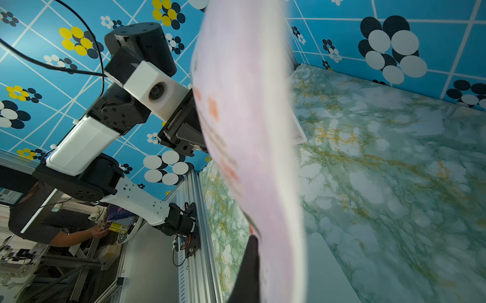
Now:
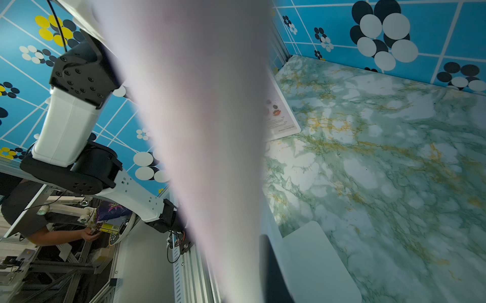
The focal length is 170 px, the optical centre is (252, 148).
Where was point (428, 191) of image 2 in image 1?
[435, 210]
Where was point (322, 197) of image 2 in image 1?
[327, 209]
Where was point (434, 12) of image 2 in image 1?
[443, 31]
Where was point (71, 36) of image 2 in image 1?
[91, 46]
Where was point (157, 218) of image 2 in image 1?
[162, 222]
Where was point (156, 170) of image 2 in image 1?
[164, 172]
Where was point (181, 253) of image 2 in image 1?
[187, 257]
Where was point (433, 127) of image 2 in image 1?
[441, 144]
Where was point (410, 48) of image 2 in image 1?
[419, 63]
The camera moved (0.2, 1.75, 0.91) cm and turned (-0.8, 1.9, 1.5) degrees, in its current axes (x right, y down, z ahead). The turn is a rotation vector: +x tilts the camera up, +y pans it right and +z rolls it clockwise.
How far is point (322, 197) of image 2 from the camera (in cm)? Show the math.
Same point in image 1: (327, 209)
Lens distortion: small
With the camera's turn undone = (327, 209) rotated by (0.8, -1.9, -1.5) degrees = (322, 204)
Parallax in y = 204 - 197 = 7 px, too small to triangulate
Depth by eye ≈ 39.6 cm
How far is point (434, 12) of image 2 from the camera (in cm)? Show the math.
Same point in image 1: (443, 31)
Lens distortion: small, but non-square pixels can throw off triangulation
Depth by eye ≈ 28.5 cm
